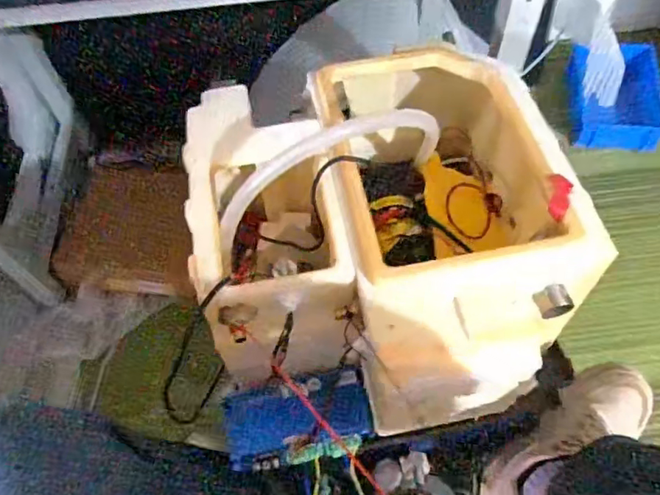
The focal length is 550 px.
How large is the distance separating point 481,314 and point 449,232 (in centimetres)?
20.0

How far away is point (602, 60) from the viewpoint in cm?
129.3

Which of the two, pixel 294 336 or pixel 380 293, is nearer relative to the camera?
pixel 380 293

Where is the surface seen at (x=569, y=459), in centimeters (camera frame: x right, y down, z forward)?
(28.5, 25.2, 65.3)

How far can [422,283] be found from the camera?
0.482 metres

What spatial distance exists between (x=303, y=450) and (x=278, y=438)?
0.095 feet

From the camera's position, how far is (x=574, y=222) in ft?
1.648

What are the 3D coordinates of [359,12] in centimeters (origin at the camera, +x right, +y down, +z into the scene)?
(5.9, -47.2, 110.4)

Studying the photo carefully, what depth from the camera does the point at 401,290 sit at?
48.1cm

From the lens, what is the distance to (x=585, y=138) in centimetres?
133.4

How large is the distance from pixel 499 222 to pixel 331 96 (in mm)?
296

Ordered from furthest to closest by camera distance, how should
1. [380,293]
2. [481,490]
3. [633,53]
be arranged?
1. [633,53]
2. [481,490]
3. [380,293]

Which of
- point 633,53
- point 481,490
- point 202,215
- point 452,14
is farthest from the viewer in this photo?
point 633,53

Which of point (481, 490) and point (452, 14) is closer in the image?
point (481, 490)

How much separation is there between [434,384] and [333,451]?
179 mm

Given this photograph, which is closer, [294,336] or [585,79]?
[294,336]

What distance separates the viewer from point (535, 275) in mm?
490

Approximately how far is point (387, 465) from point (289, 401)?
0.239m

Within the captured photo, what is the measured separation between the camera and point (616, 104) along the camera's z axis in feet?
4.267

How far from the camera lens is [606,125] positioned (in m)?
1.315

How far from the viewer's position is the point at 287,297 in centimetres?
51.2

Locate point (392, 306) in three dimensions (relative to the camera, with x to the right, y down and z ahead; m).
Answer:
(0.055, 0.051, 0.478)

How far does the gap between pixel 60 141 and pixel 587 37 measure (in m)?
1.240
